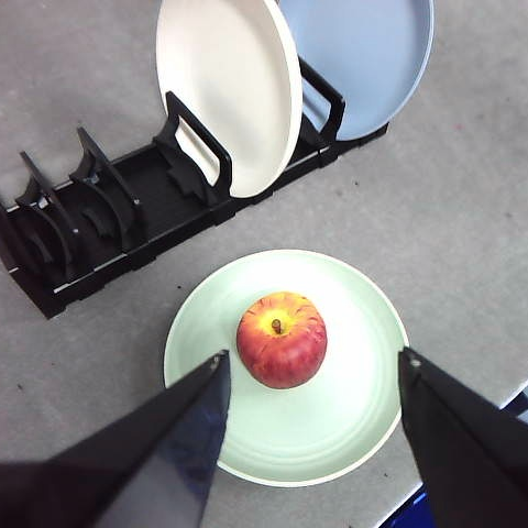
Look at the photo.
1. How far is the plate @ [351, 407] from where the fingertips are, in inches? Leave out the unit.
11.4
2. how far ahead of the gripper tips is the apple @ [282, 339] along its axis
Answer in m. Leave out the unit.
0.207
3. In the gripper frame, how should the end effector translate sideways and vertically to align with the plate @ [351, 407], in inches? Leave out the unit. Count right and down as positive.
(1.2, 7.1)
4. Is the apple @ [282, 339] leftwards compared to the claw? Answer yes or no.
Yes.
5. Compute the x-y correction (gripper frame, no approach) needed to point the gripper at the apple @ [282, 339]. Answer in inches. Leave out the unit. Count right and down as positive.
(-0.9, 4.2)
